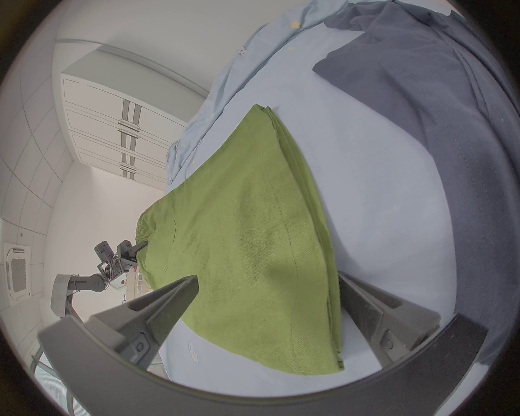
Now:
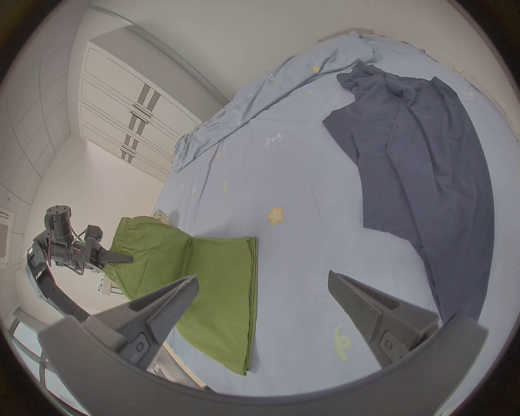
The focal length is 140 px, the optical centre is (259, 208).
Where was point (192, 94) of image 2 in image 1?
[176, 98]
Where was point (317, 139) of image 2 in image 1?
[309, 100]
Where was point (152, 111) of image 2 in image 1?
[139, 124]
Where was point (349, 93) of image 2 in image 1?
[348, 31]
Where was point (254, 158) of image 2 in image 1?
hidden
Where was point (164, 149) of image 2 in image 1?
[161, 160]
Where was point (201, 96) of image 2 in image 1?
[186, 98]
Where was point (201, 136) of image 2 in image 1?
[183, 142]
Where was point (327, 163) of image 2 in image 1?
[340, 144]
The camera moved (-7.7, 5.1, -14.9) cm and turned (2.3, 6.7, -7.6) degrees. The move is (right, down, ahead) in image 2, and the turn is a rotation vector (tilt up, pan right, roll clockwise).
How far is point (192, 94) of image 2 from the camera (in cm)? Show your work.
In image 1: (176, 98)
Lens distortion: too large to triangulate
Depth by eye ≈ 105.6 cm
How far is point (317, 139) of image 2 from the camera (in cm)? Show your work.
In image 1: (309, 100)
Lens distortion: too large to triangulate
Depth by eye ≈ 28.4 cm
